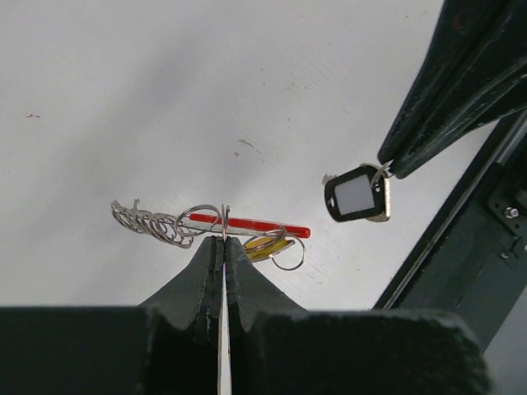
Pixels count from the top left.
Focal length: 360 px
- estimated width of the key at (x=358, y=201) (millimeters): 29
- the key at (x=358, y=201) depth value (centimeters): 15.0
